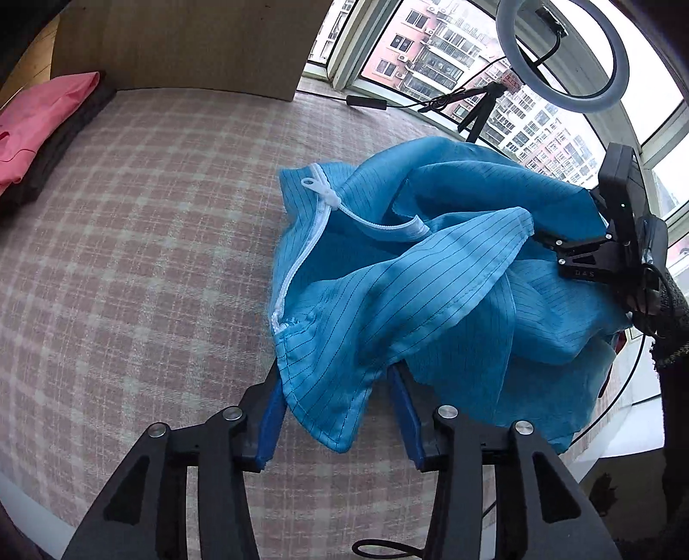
Prompt: Depth check: is the point at (368,414) in front of the blue garment at pixel (387,301) from the camera's point of view?
A) No B) Yes
Response: A

Prompt: Which is closest to the camera between the point at (568,266) and the point at (243,345)?
A) the point at (243,345) B) the point at (568,266)
Response: B

Prompt: What's the depth to the checked bench at pixel (150,241)?
A) 10 cm B) 21 cm C) 5 cm D) 44 cm
Response: B

